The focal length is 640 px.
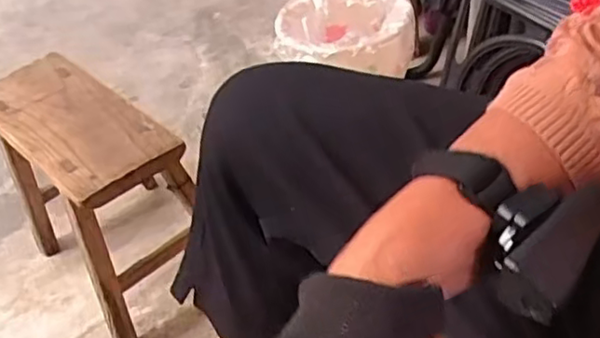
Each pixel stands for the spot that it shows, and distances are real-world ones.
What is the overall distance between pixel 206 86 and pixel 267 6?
31.2 cm

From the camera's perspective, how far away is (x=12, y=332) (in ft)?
3.221

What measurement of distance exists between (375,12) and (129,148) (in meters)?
0.500

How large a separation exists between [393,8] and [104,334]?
66.7 centimetres

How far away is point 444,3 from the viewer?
40.87 inches

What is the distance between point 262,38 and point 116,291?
74.6 cm

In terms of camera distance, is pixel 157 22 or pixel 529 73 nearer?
pixel 529 73

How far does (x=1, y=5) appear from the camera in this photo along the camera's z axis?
1670 mm

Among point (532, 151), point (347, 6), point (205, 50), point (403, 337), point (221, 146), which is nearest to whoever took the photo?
point (403, 337)

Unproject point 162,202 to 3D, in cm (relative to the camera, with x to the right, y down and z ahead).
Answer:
(-23.5, 5.6, 113.1)

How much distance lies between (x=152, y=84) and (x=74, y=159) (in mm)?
571

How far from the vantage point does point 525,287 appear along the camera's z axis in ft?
0.917

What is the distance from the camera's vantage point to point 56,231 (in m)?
1.133

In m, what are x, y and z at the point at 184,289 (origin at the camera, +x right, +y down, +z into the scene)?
(-0.109, 0.116, 0.631)

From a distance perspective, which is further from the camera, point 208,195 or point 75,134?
point 75,134

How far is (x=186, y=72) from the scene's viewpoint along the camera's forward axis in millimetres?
1380

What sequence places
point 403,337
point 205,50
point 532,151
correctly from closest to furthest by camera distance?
point 403,337
point 532,151
point 205,50

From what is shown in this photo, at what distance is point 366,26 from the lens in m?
1.097

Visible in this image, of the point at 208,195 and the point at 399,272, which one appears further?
the point at 208,195

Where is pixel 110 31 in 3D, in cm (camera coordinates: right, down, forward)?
(-44.6, -32.6, 155.8)

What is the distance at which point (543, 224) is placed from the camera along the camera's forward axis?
0.291 meters

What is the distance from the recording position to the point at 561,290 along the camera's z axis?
0.276 m

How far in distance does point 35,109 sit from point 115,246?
272 millimetres
